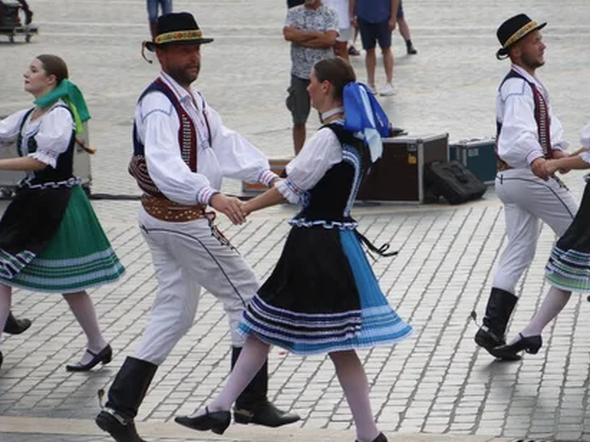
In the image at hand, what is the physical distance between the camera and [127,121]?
30686mm

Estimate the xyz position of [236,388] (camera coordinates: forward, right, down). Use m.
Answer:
(12.16, -0.26, 0.73)

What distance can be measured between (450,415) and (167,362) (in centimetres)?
238

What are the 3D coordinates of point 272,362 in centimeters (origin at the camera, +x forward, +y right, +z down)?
(1492, -12, 76)

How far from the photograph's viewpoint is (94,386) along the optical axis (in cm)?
1441

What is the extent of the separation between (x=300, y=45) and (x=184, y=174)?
13216 mm

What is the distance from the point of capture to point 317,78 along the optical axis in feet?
39.0

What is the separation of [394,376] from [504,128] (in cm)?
142

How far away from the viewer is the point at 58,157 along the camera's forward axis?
14.5 m

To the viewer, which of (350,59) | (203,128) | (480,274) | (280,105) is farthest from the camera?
(350,59)

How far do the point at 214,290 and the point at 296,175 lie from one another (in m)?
1.18

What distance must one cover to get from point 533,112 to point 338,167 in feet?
9.80

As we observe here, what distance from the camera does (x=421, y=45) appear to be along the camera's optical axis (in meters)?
41.4

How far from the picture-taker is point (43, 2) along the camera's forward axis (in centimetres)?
5574

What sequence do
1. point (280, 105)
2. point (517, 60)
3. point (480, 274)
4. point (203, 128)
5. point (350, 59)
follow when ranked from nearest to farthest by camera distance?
point (203, 128) < point (517, 60) < point (480, 274) < point (280, 105) < point (350, 59)

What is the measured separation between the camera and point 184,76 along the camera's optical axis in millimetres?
12476

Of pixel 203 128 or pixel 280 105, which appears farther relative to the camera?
pixel 280 105

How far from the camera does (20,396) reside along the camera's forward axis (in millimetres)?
14157

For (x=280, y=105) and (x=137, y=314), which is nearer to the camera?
(x=137, y=314)

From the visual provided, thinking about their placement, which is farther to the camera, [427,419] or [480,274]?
[480,274]

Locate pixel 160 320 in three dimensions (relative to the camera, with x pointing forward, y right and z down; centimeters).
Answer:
(1253, -61, 45)

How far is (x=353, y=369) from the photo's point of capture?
1194 cm

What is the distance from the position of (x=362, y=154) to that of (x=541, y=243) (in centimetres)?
827
